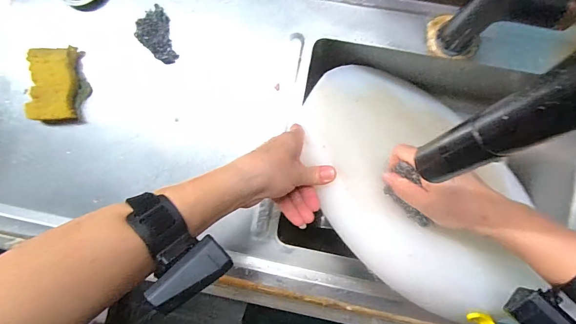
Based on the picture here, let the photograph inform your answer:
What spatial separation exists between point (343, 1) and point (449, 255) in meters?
0.374

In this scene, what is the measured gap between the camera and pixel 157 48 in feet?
1.670

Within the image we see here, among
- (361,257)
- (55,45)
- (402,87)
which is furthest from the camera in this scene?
(402,87)

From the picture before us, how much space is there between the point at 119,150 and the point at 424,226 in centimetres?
44.1

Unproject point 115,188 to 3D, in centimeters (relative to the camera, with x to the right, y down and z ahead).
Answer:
(-25.9, 3.9, 52.0)

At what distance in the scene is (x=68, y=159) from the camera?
20.55 inches

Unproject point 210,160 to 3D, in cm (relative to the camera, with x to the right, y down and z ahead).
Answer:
(-11.6, -0.2, 51.7)

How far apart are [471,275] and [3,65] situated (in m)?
0.718

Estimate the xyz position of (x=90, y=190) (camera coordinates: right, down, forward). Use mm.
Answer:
(-304, 44, 534)

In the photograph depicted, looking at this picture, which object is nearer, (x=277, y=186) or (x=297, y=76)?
(x=277, y=186)

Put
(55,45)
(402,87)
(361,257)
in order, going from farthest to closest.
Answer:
(402,87) → (55,45) → (361,257)

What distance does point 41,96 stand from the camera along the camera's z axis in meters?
0.498

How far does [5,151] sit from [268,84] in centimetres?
41.6

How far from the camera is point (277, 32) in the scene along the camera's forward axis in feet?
1.675

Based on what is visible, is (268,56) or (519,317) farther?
(268,56)

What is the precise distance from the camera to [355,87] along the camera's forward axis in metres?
0.535

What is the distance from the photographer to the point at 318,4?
20.01 inches

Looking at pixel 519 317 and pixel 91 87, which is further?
pixel 91 87

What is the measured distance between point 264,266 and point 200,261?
22.8 centimetres

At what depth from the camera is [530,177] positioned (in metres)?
0.581

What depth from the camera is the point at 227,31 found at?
0.518 meters

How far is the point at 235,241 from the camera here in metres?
0.569

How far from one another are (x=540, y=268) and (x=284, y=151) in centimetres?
25.0
